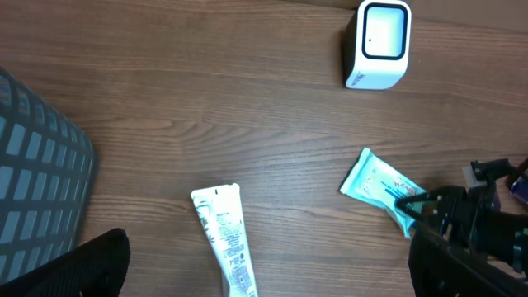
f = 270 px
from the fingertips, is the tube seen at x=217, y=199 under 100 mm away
No.

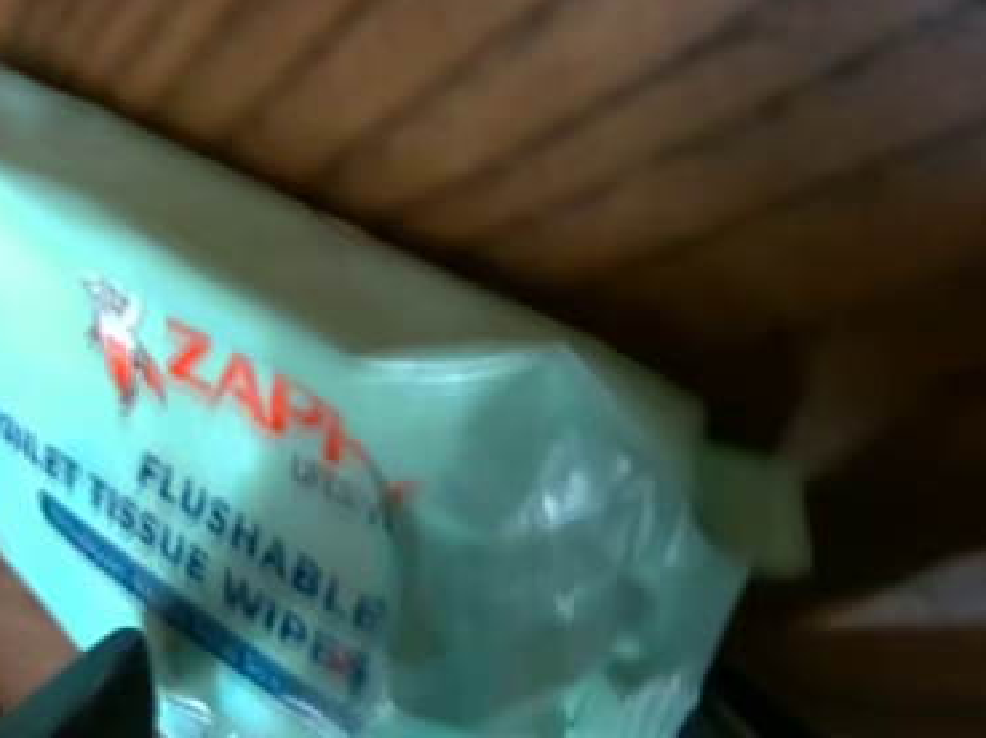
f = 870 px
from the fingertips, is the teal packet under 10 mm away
No.

